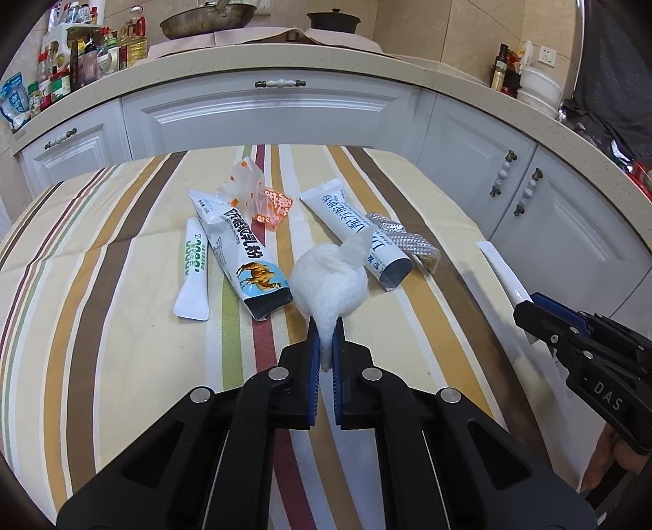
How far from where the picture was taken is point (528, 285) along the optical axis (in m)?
0.428

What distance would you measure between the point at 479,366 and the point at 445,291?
0.067m

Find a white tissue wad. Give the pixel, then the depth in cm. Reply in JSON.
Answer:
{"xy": [330, 285], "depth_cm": 11.9}

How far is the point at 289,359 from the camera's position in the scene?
0.089 m

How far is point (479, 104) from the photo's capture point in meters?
0.411

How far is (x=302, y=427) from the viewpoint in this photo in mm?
65

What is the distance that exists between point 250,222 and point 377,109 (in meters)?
0.595

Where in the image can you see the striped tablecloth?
(102,285)

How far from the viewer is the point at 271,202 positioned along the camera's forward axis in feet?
0.701

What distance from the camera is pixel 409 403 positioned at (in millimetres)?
63

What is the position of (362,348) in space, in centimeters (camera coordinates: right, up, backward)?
(1.4, -3.5, -9.7)

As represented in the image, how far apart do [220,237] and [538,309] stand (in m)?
0.220

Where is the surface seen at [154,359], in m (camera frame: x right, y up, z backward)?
(-0.105, -0.058, -0.118)

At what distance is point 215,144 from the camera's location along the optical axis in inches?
20.62

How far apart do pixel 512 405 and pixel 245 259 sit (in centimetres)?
20.4

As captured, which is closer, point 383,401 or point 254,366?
point 383,401

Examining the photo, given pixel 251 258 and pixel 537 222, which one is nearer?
pixel 251 258

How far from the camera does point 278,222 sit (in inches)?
8.39

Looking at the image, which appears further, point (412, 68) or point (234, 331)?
point (412, 68)
